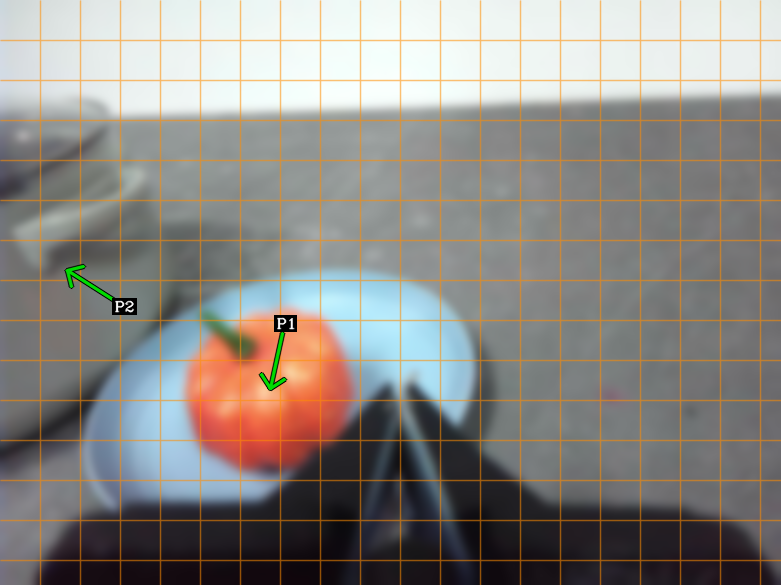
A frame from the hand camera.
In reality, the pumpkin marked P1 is 0.07 metres wide.
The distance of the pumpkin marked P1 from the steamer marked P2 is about 0.13 metres.
